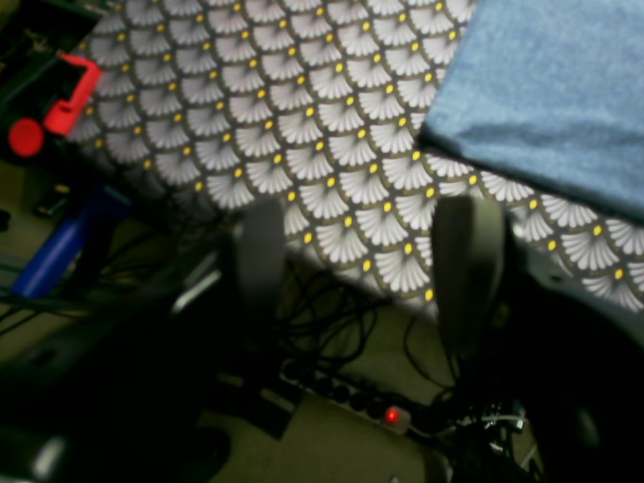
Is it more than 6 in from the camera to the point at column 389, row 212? Yes
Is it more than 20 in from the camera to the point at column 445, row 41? No
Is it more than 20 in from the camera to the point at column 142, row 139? No
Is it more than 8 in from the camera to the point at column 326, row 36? Yes
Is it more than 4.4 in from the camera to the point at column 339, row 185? Yes
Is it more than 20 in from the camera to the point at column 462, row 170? No
